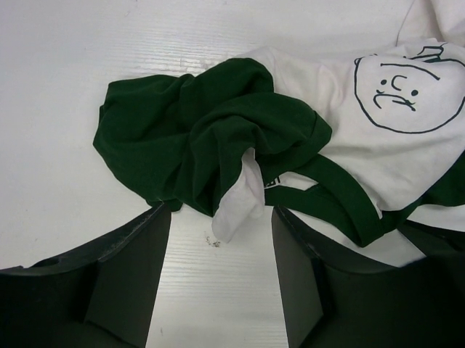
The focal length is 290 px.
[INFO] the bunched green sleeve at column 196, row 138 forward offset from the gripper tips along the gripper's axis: 3.3 in
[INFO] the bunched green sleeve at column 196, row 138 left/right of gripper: left
